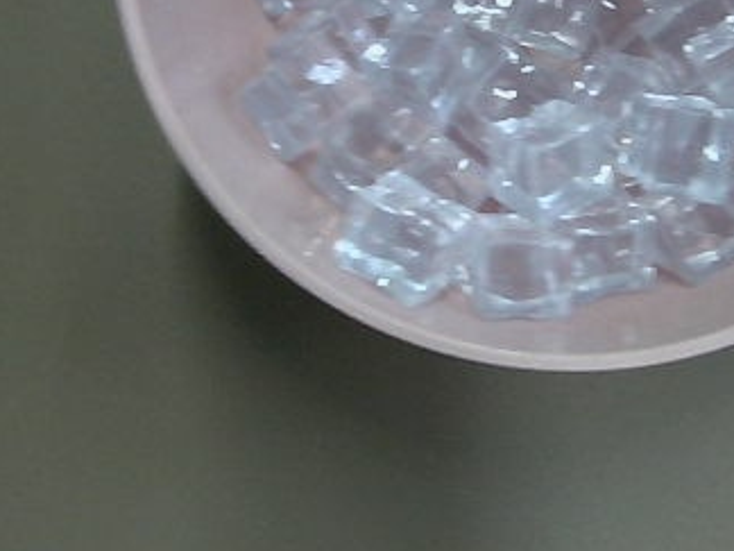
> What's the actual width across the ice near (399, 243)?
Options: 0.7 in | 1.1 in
1.1 in
